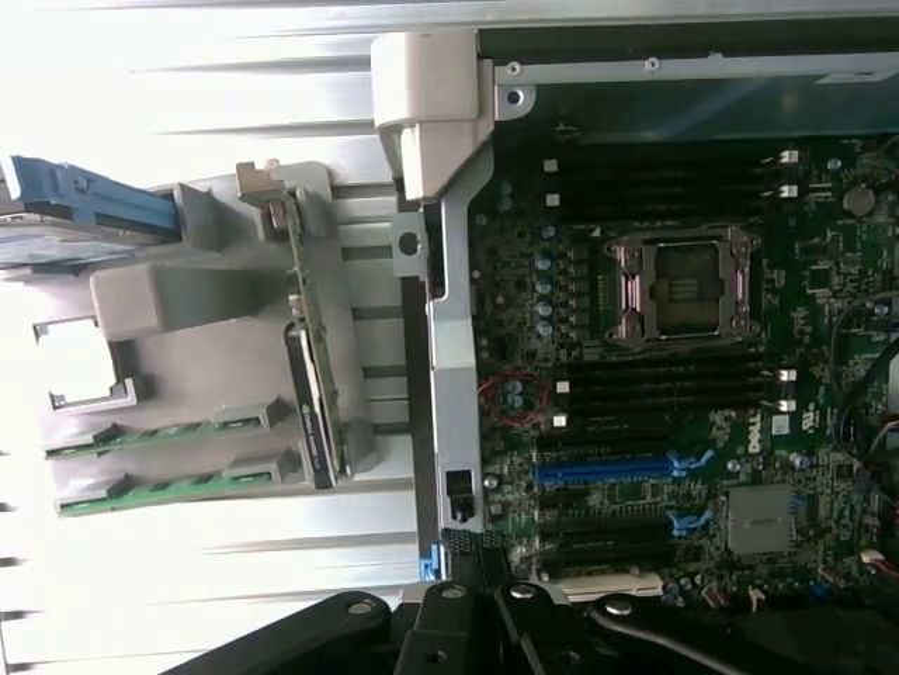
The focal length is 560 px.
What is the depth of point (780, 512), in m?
0.37
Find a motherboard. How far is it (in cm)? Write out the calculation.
Location: (663, 287)
Edge pixels: (682, 603), (684, 144)
Apparent size = √((684 - 682)² + (603 - 144)²) = 459 px
Actual size ≈ 30.5 cm
Distance from the camera = focal length · actual size / apparent size = 560 · 30.5 / 459 = 37.2 cm
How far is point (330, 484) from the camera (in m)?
0.31
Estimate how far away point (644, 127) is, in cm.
31.4
